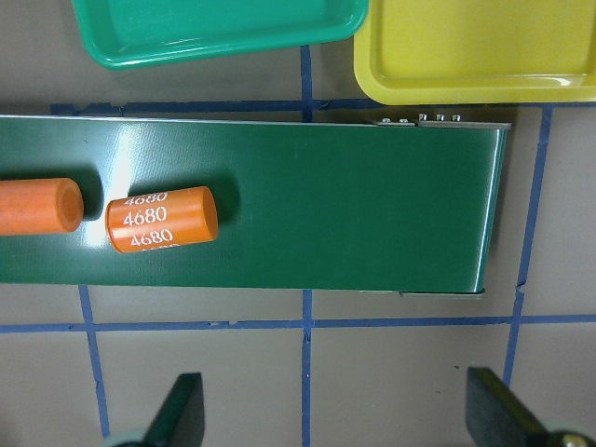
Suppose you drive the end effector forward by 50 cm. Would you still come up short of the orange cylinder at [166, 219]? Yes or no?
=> no
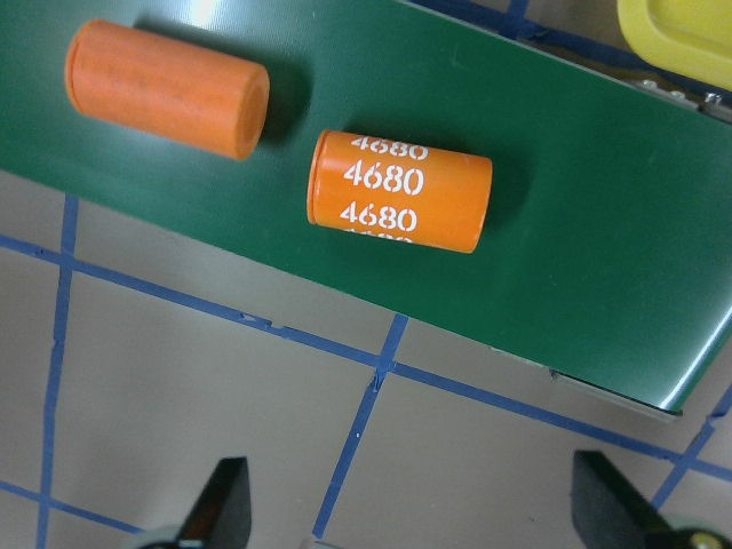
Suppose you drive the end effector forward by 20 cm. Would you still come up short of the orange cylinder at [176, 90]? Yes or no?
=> no
